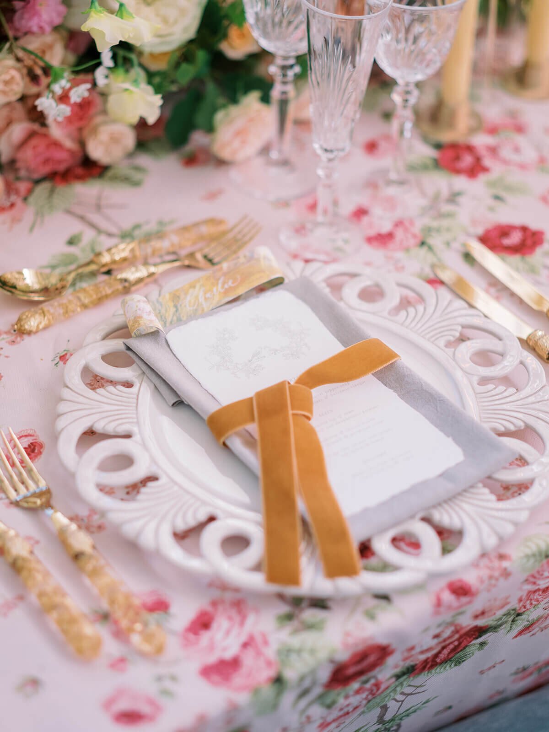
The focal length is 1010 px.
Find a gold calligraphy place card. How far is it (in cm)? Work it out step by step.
Location: (203, 292)
Edge pixels: (127, 323), (275, 263)
Span in the image = √((275 − 127)² + (323 − 263)²) = 160 px
Physical span ≈ 11.9 cm
Depth = focal length × physical span ÷ span in the image = 1010 × 11.9 ÷ 160 = 75.1 cm
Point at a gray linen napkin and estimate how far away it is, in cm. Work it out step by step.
Location: (394, 377)
Edge pixels: (130, 339), (499, 468)
Span in the image = √((499 − 130)² + (468 − 339)²) = 391 px
Physical span ≈ 25.7 cm
Depth = focal length × physical span ÷ span in the image = 1010 × 25.7 ÷ 391 = 66.4 cm
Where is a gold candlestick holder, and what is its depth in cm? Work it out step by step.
Location: (449, 121)
Edge pixels: (417, 122), (481, 121)
Span in the image = √((481 − 417)² + (122 − 121)²) = 64 px
Physical span ≈ 6.3 cm
Depth = focal length × physical span ÷ span in the image = 1010 × 6.3 ÷ 64 = 99.4 cm
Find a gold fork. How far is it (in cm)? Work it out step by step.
Location: (138, 277)
Edge pixels: (15, 325), (259, 229)
Span in the image = √((259 − 15)² + (325 − 229)²) = 262 px
Physical span ≈ 20.4 cm
Depth = focal length × physical span ÷ span in the image = 1010 × 20.4 ÷ 262 = 78.6 cm
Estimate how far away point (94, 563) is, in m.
0.599
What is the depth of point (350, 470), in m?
0.628
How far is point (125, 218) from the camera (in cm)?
86.4
